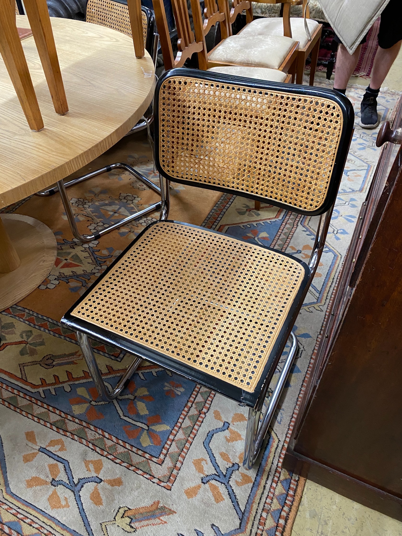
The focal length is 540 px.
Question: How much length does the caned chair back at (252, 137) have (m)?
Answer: 0.44 m

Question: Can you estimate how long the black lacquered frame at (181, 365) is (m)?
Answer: 0.47 m

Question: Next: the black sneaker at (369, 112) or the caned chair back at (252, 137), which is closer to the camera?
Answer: The caned chair back

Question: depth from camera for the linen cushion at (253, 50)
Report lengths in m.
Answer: 2.30 m

